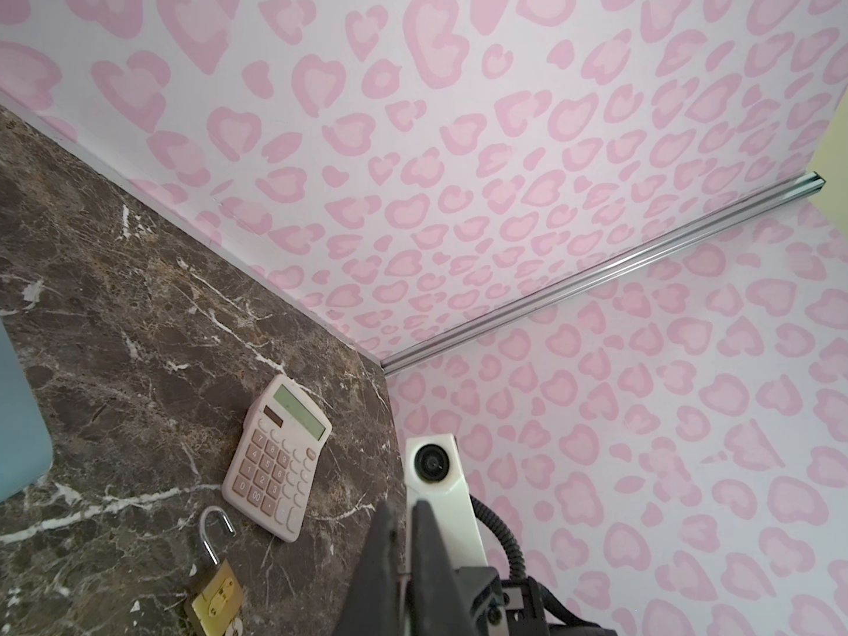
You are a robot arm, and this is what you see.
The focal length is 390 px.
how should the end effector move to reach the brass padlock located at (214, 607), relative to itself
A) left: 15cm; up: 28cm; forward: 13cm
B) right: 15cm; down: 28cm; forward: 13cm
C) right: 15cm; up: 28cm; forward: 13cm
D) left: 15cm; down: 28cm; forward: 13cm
D
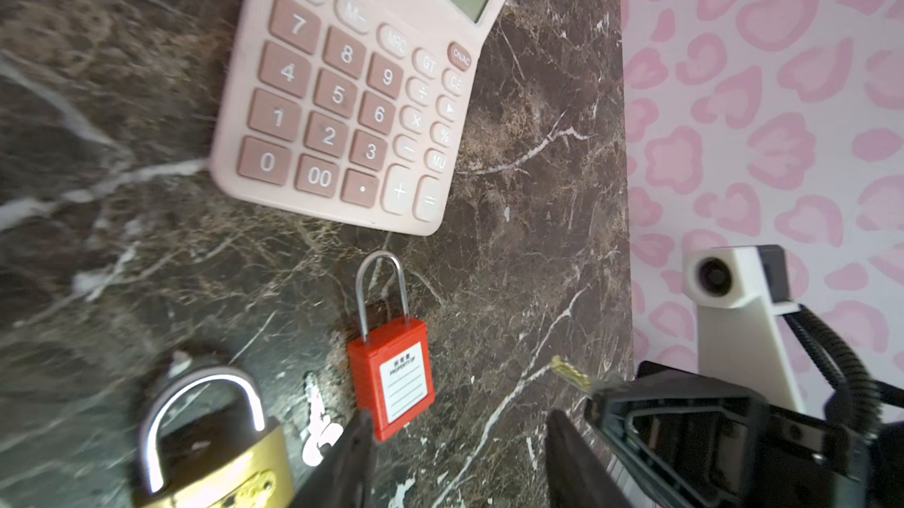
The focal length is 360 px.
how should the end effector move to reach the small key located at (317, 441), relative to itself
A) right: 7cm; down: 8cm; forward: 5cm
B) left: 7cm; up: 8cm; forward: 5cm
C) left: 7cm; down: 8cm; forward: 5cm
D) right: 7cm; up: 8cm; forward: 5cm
C
